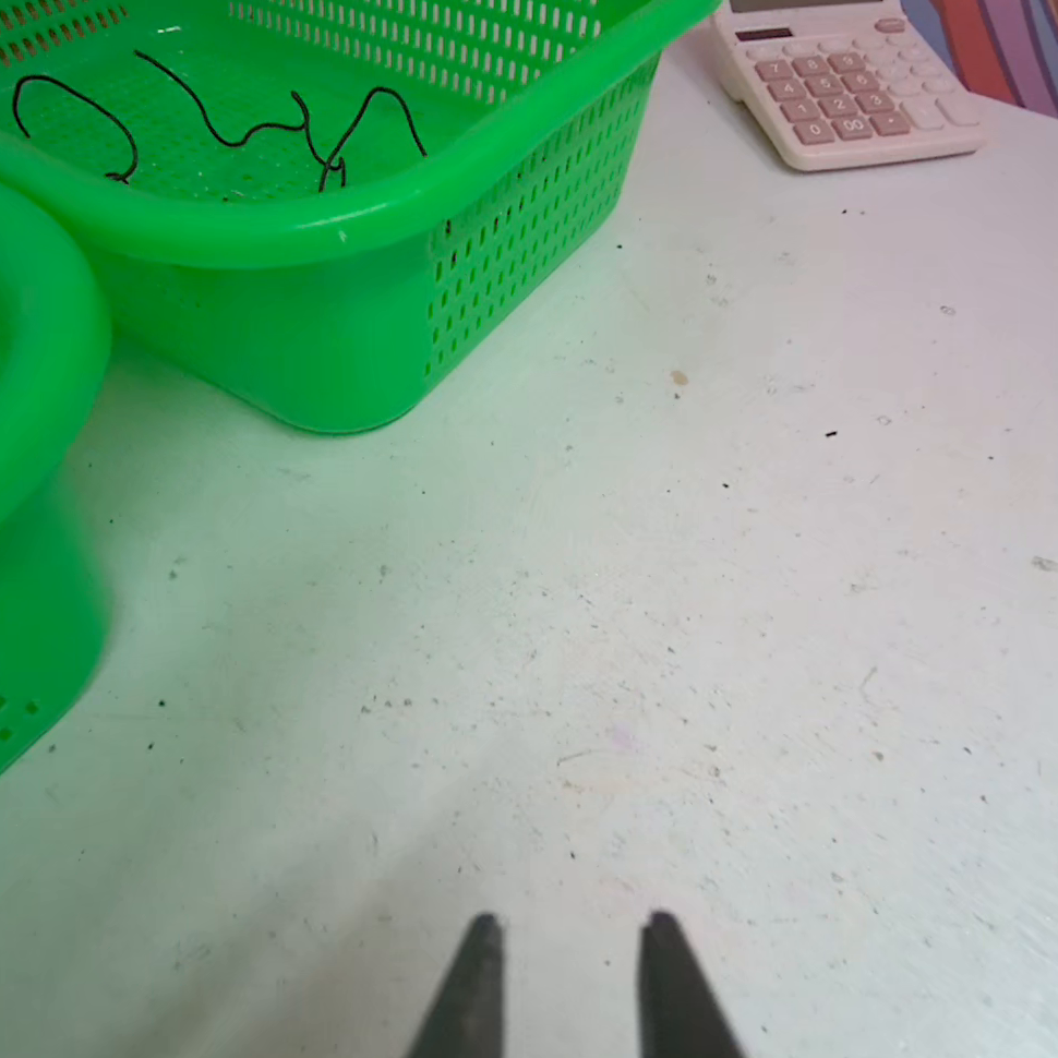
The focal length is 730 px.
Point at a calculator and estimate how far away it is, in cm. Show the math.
Position in the image: (829, 68)
Edge pixels: (719, 71), (930, 48)
Apparent size = √((930 − 719)² + (71 − 48)²) = 212 px
Physical size ≈ 12.4 cm
Distance from the camera = focal length × physical size ÷ apparent size = 730 × 12.4 ÷ 212 = 42.7 cm
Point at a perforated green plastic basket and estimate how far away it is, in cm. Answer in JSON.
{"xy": [509, 8], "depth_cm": 33.8}
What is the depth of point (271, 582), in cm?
22.0
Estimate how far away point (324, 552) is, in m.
0.23
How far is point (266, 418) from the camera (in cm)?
25.9
